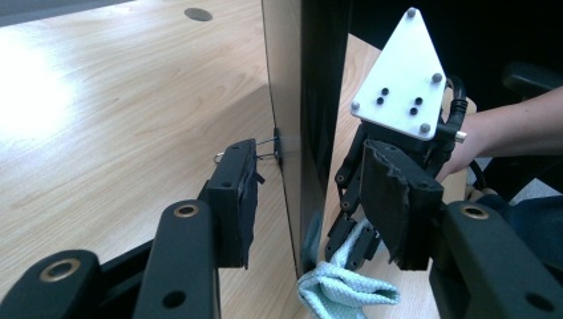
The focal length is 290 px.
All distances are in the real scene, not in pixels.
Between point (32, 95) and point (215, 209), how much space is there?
1.128ft

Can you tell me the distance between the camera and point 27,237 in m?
0.217

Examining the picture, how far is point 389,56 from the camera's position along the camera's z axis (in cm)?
18.6

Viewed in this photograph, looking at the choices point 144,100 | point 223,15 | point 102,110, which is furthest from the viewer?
point 223,15

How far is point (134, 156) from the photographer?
288 millimetres

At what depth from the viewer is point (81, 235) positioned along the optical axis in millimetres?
227

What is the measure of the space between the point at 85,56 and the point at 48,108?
103 mm

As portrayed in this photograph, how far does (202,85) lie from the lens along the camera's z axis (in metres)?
0.387

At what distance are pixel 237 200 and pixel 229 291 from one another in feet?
0.599

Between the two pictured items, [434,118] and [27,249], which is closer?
[434,118]

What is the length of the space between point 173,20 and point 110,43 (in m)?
0.122

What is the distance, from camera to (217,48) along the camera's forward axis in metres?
0.456

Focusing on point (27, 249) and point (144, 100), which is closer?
point (27, 249)

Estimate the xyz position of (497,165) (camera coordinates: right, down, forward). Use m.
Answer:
(0.371, 0.010, 0.492)

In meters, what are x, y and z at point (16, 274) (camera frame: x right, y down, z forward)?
(-0.185, 0.080, 0.201)

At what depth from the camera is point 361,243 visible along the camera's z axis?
0.716 ft

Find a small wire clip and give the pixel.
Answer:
(266, 150)

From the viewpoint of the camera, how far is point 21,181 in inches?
9.55
